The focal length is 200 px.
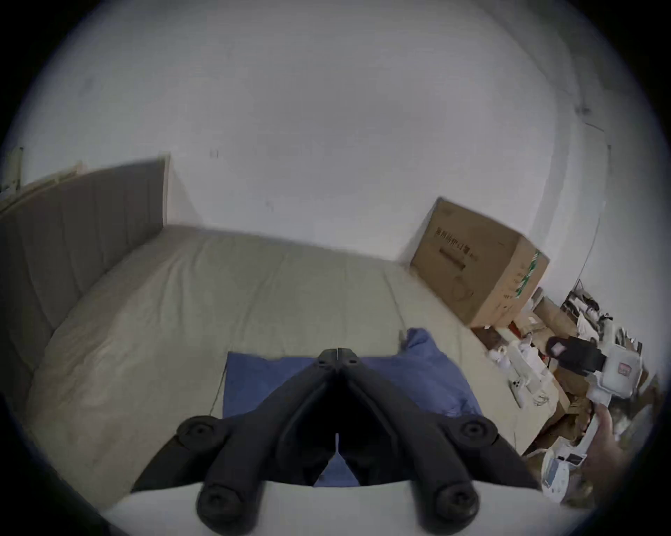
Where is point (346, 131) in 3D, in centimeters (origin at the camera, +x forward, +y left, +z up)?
(81.0, -5.1, 66.3)

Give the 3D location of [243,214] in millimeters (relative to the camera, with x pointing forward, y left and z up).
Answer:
(916, 471, 276)

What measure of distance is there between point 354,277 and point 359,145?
65.3cm

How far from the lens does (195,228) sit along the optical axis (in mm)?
857

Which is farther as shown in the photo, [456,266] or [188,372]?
[456,266]

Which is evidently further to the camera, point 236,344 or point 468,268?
point 468,268

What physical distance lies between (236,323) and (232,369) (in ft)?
0.46

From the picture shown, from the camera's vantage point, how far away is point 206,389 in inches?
11.21

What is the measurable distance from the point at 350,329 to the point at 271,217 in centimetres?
69.2

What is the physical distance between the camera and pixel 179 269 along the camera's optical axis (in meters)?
0.56

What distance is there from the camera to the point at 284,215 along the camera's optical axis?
3.168 ft

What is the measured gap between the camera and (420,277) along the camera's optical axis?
3.731ft

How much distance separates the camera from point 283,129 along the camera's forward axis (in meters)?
0.75

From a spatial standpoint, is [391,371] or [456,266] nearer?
[391,371]

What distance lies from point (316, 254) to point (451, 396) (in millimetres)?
822

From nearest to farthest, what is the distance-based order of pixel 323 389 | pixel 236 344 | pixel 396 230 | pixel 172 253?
pixel 323 389 < pixel 236 344 < pixel 172 253 < pixel 396 230

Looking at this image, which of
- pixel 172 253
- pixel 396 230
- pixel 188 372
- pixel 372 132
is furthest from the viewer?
pixel 396 230

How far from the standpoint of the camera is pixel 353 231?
1.09 metres

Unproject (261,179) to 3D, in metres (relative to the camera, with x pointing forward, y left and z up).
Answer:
(0.851, 0.357, 0.432)

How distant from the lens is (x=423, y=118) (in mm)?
811

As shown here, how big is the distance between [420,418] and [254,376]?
39.2 cm

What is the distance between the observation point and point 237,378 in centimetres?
32.9

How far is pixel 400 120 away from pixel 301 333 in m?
1.08
